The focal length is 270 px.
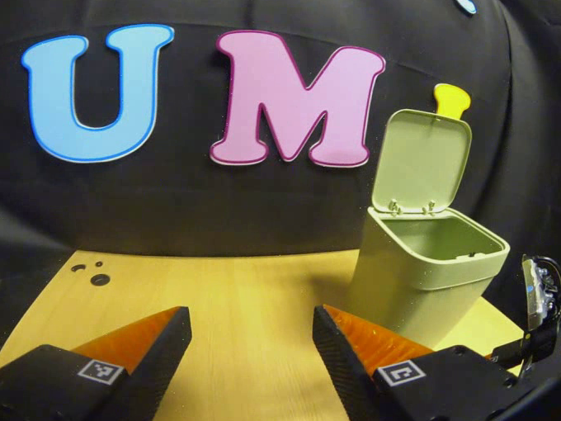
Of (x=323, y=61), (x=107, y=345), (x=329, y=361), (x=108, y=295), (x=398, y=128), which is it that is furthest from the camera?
(x=108, y=295)

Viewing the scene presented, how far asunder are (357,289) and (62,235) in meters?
0.714

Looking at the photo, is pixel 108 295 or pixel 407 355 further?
pixel 108 295

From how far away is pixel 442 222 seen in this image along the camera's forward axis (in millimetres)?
460

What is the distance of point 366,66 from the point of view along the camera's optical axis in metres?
0.448

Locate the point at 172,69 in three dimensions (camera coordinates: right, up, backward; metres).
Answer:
(-0.186, 0.283, -0.377)

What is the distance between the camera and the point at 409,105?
52.0 cm

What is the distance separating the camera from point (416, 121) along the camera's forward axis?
1.249 ft

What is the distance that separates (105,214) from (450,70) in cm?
95.2

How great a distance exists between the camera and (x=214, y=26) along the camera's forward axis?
1.149ft

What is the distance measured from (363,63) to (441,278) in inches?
18.18

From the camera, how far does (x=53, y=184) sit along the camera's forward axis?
42.7 centimetres

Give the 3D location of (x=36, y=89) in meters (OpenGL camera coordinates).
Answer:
(-0.474, 0.266, -0.296)

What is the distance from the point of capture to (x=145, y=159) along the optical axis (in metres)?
0.462

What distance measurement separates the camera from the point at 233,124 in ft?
1.515

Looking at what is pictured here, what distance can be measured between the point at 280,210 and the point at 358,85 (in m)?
0.358

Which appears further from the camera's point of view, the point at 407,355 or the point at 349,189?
the point at 349,189

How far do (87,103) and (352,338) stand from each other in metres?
0.550

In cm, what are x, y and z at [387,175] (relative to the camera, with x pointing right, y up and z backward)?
(18.3, 6.4, -42.0)

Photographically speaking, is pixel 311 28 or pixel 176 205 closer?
pixel 311 28

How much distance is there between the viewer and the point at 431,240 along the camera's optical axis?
1.612 feet

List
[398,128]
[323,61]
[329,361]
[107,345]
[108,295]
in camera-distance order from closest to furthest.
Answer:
[107,345], [329,361], [398,128], [323,61], [108,295]

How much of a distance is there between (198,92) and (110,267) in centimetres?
53.3
